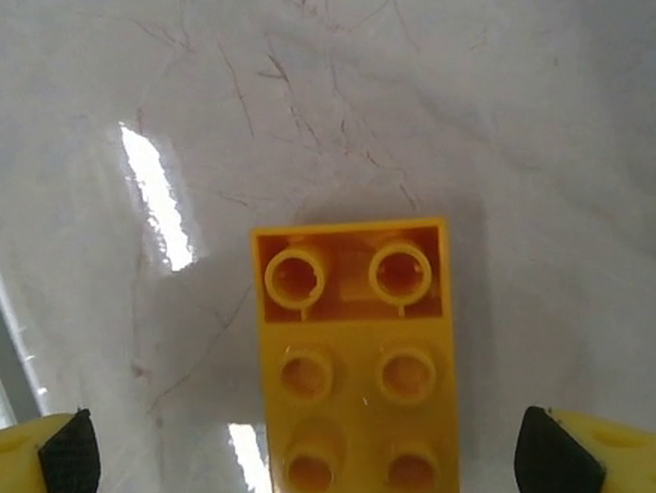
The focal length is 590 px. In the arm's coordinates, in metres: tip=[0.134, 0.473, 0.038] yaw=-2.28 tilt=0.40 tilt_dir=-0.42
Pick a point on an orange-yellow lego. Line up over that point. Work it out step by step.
Orange-yellow lego: at (356, 385)
Going straight down, the gripper lands at: (307, 435)
Offset right in the image ≈ 0.008 m
Offset up in the image ≈ 0.009 m
Image right, in the arm's axes = (cos(yaw), sin(yaw)) = (cos(-2.28), sin(-2.28)) = (-0.651, -0.759)
Image up, in the arm's axes = (-sin(yaw), cos(yaw)) = (0.759, -0.651)
Move = offset right × image right + offset up × image up = 0.008 × (-0.651, -0.759) + 0.009 × (0.759, -0.651) = (0.002, -0.012) m
Target = tip + move = (0.134, 0.473) + (0.002, -0.012) = (0.136, 0.461) m
Distance to move = √(0.002² + (-0.012)²) = 0.012 m
Lined up to begin with (within 0.02 m)? 0.012 < 0.02, so yes
